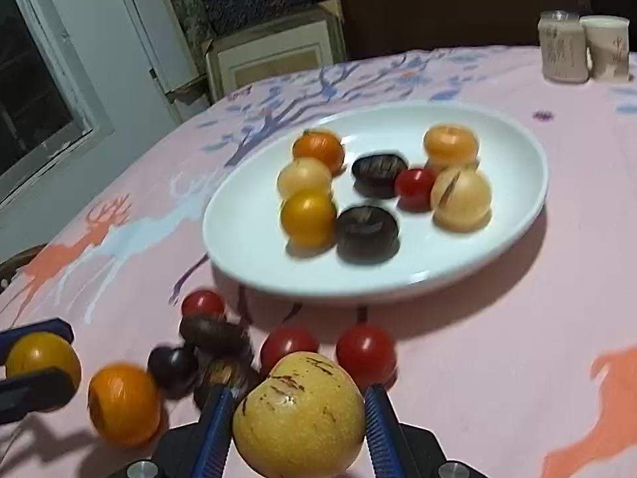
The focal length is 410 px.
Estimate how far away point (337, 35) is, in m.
1.250
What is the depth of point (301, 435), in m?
0.104
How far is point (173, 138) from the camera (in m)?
0.636
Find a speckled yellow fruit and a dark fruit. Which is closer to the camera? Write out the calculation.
Speckled yellow fruit: pixel (298, 425), depth ≈ 10.5 cm
Dark fruit: pixel (369, 230), depth ≈ 24.0 cm
Depths: 10.5 < 24.0
Answer: speckled yellow fruit
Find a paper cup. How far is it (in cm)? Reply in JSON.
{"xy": [605, 31], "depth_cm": 32.1}
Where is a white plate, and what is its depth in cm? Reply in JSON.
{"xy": [243, 236], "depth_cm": 31.3}
